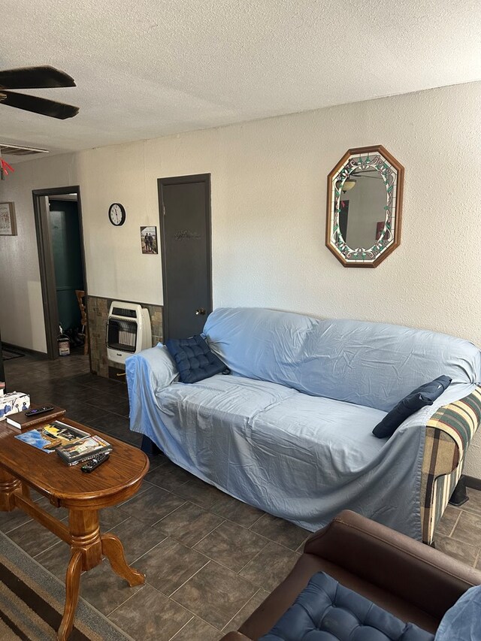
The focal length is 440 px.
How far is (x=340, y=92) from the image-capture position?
276 cm

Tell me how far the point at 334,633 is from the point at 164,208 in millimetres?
3638

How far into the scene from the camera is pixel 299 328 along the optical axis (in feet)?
10.6

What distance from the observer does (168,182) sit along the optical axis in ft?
13.3

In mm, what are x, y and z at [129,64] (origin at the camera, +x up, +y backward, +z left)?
(1323, -2262, 572)

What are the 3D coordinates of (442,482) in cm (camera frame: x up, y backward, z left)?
(-76, -205, -94)

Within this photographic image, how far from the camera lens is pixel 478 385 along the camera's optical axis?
2.50 m

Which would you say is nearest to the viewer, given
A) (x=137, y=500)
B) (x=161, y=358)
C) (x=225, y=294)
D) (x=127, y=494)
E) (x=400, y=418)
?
(x=127, y=494)

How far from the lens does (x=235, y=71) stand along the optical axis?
236cm

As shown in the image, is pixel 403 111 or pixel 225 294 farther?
pixel 225 294

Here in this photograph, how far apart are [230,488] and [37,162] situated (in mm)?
4481

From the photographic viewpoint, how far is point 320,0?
1.65 m

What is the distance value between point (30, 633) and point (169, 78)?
9.03ft

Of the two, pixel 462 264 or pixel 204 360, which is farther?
pixel 204 360

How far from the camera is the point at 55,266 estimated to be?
621 cm

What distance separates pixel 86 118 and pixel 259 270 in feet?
5.76

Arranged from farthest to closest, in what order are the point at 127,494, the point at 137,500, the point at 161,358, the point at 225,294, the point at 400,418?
1. the point at 225,294
2. the point at 161,358
3. the point at 137,500
4. the point at 400,418
5. the point at 127,494

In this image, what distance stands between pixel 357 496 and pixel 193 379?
1.44 meters

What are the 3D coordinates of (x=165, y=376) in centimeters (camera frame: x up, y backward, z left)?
(-41, -316, 54)

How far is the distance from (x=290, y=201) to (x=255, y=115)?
681mm

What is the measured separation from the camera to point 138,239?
4.43 metres

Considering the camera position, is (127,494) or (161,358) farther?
(161,358)

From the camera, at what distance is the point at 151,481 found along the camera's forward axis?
2914 millimetres
